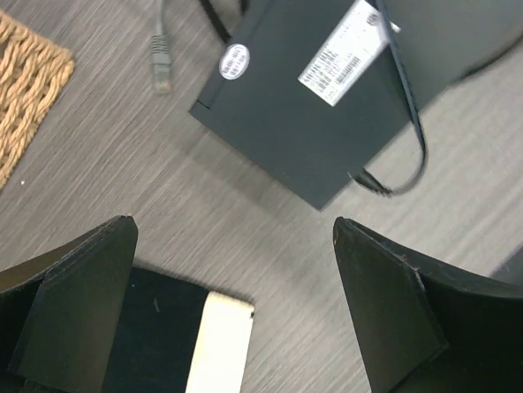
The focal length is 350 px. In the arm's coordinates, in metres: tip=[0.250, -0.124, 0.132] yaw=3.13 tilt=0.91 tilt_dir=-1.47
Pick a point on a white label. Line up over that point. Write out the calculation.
White label: pixel (344, 52)
Going straight down, the gripper lands at: (256, 210)
Error right in the picture ≈ 0.051 m
Error up in the picture ≈ 0.083 m
Picture right, in the arm's axes = (cos(yaw), sin(yaw)) = (cos(3.13), sin(3.13)) = (-1.000, 0.012)
Picture up, in the arm's axes = (-sin(yaw), cos(yaw)) = (-0.012, -1.000)
Move = error right × picture right + error up × picture up = 0.051 × (-1.000, 0.012) + 0.083 × (-0.012, -1.000) = (-0.052, -0.082) m
New position = tip + move = (0.250, -0.124) + (-0.052, -0.082) = (0.198, -0.206) m
Distance to move = √((-0.052)² + (-0.082)²) = 0.097 m
Lined up before moving (within 0.02 m)? 0.097 ≥ 0.02, so no
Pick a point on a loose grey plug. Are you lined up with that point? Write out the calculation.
Loose grey plug: pixel (162, 61)
Going straight down, the gripper lands at: (256, 210)
Error right in the picture ≈ -0.073 m
Error up in the picture ≈ 0.117 m
Picture right, in the arm's axes = (cos(yaw), sin(yaw)) = (cos(3.13), sin(3.13)) = (-1.000, 0.012)
Picture up, in the arm's axes = (-sin(yaw), cos(yaw)) = (-0.012, -1.000)
Move = error right × picture right + error up × picture up = -0.073 × (-1.000, 0.012) + 0.117 × (-0.012, -1.000) = (0.072, -0.118) m
New position = tip + move = (0.250, -0.124) + (0.072, -0.118) = (0.322, -0.242) m
Distance to move = √(0.072² + (-0.118)²) = 0.138 m
Lined up (within 0.02 m)? 0.138 ≥ 0.02, so no
